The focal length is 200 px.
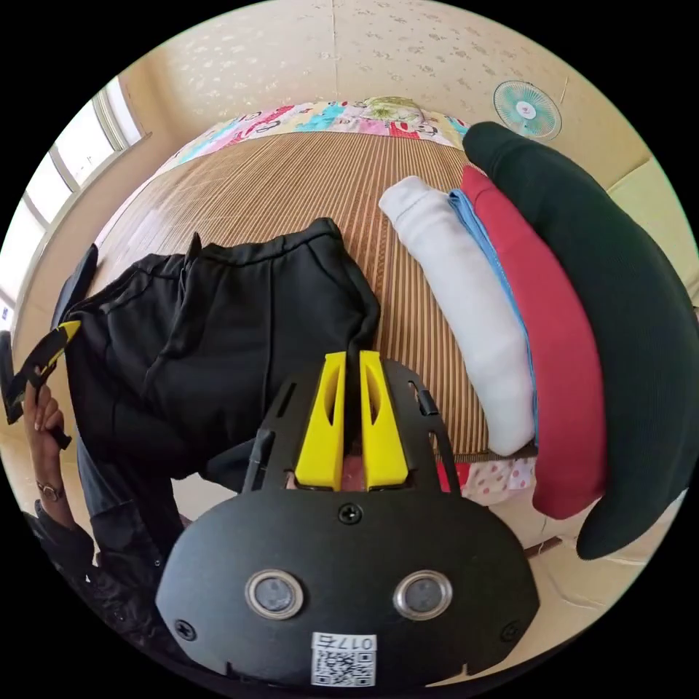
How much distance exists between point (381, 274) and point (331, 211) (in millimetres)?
149

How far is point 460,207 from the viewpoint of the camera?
0.599 ft

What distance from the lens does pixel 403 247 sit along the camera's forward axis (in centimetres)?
25.3

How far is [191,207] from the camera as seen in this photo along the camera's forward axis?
307 mm

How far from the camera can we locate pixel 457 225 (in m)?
0.18

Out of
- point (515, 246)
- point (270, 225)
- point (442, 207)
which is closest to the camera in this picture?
point (515, 246)

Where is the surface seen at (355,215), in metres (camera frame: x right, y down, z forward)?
(0.008, -0.218, 0.272)

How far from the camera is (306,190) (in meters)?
0.30

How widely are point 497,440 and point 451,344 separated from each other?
115mm

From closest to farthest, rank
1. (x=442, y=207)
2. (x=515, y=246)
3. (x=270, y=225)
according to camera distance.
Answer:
(x=515, y=246) < (x=442, y=207) < (x=270, y=225)

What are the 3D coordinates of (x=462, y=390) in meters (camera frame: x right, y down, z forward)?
(0.123, 0.037, 0.202)

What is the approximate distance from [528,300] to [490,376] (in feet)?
0.25

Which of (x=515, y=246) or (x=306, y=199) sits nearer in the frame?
(x=515, y=246)

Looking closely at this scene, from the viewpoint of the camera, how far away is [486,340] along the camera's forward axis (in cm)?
16.2

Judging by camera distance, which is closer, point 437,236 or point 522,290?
point 522,290

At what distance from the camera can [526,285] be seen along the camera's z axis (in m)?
0.13

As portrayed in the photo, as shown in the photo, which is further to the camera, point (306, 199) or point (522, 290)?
point (306, 199)

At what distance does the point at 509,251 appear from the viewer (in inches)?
5.42

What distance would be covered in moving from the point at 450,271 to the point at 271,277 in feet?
0.63

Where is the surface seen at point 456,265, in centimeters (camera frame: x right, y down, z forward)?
(10.5, -9.0, 17.6)

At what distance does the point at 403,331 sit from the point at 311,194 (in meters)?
0.30

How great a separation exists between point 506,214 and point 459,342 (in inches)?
5.42

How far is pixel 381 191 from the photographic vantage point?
29.2 cm
